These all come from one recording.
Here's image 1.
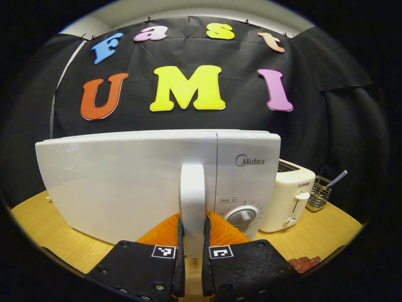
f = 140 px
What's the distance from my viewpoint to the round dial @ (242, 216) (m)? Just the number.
0.13

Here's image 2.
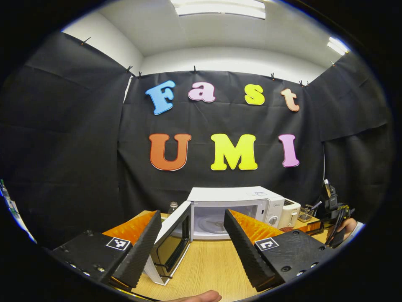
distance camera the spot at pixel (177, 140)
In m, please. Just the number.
0.94

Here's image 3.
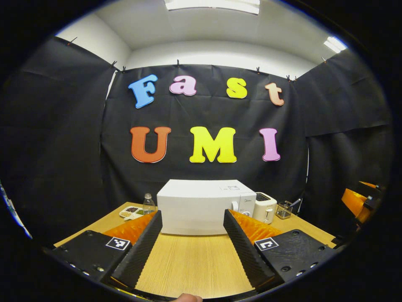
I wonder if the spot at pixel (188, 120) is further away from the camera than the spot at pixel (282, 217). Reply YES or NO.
YES

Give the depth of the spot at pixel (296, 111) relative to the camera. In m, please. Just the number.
0.97

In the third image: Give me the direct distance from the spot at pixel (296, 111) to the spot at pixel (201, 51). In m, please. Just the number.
1.21

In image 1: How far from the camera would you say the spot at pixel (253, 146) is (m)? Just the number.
0.12

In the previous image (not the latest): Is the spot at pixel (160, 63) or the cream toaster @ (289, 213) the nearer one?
cream toaster @ (289, 213)

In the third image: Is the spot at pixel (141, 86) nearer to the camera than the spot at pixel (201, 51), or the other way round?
spot at pixel (141, 86)

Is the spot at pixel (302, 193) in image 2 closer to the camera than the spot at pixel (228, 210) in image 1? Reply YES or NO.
NO

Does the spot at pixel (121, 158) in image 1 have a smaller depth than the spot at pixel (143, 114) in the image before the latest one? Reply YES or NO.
YES

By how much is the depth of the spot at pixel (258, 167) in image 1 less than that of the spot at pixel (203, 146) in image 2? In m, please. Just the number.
0.82

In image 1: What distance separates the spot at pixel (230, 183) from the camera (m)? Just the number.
0.13

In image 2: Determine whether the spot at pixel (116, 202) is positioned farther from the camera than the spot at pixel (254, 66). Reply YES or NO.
NO

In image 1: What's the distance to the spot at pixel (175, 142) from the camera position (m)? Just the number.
0.11

